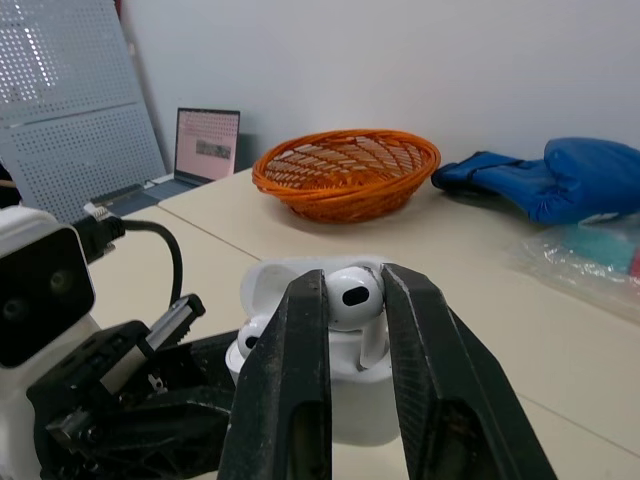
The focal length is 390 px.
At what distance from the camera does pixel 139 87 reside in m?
1.235

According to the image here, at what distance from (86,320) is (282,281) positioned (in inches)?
3.52

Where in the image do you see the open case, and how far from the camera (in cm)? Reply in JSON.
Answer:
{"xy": [350, 395], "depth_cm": 10.4}

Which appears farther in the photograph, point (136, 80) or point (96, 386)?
point (136, 80)

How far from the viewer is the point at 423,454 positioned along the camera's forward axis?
0.065 meters

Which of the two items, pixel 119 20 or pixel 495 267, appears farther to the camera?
pixel 119 20

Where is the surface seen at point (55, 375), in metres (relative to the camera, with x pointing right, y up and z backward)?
(-0.095, -0.048, -0.136)

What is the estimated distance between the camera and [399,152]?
2.080 ft

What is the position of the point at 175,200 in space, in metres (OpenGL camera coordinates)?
(-0.250, 0.068, -0.661)

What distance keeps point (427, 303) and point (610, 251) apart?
1.392ft

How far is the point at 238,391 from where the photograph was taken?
0.061m

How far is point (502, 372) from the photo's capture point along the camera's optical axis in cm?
6.3

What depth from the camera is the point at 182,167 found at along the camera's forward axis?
1.015m

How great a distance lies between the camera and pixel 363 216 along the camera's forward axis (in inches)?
21.44

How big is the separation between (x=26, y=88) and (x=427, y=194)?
1.125m

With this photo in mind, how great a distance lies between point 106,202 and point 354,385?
3.471 feet

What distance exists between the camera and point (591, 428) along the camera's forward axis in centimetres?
24.3

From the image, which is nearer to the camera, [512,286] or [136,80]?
[512,286]
